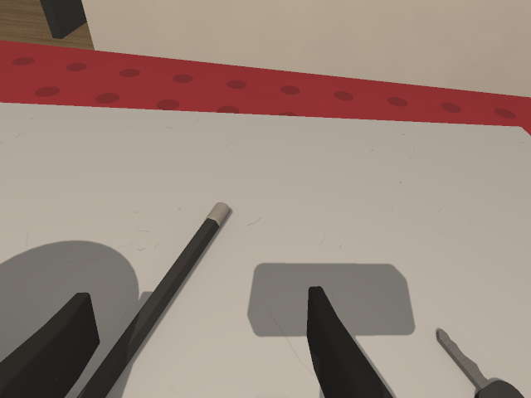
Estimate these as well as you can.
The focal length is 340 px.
- hand-frame displacement to the key at (475, 373): Right by 111mm, down by 38mm, forward by 7mm.
- the pencil at (153, 308) vs pixel (424, 190) nearest fingers: The pencil at (153, 308).
- claw alignment to pixel (419, 196): Right by 130mm, up by 5mm.
- sideways move to pixel (88, 260): Left by 66mm.
